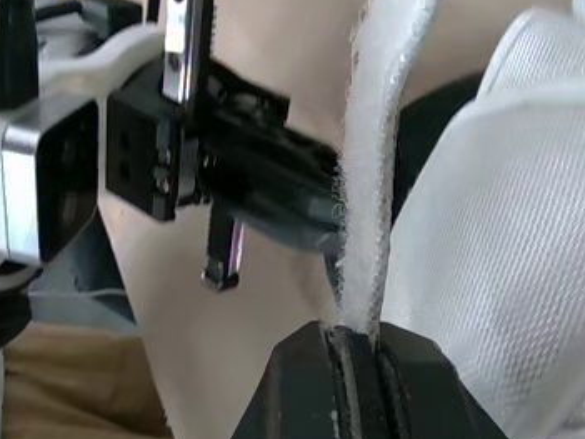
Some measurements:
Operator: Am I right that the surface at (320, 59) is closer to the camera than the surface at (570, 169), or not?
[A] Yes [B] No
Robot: B
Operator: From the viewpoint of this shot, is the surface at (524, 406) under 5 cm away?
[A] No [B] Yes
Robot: A
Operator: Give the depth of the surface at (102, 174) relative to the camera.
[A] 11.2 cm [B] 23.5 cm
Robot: B
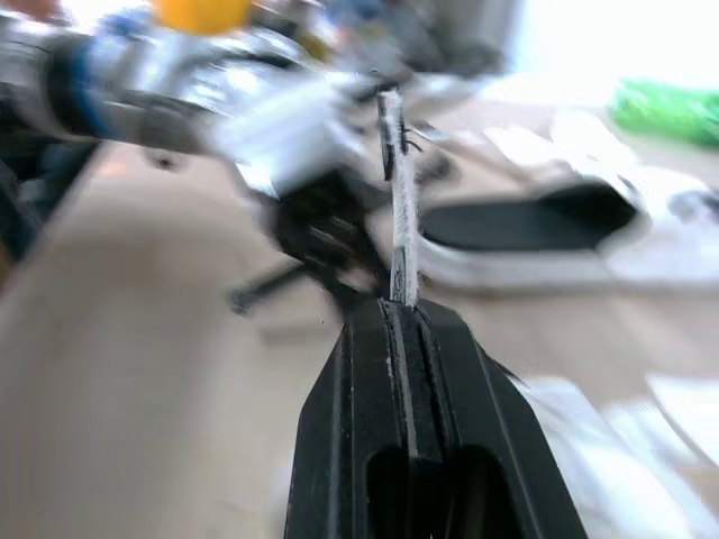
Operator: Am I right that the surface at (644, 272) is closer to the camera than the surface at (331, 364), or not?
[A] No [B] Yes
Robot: A
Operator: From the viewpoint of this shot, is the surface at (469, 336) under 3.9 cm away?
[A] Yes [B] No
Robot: B
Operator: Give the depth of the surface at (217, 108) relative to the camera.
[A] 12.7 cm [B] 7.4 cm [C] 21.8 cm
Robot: C
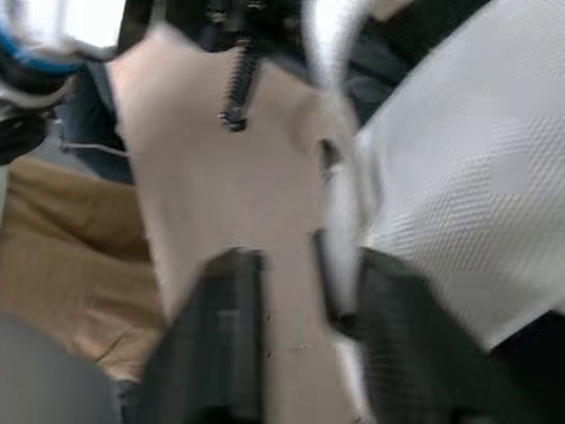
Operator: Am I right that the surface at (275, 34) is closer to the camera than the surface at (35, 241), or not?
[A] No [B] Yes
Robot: B
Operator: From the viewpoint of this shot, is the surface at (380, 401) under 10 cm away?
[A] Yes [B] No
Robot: A
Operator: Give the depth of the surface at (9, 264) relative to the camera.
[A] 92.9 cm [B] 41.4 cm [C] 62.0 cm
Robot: C
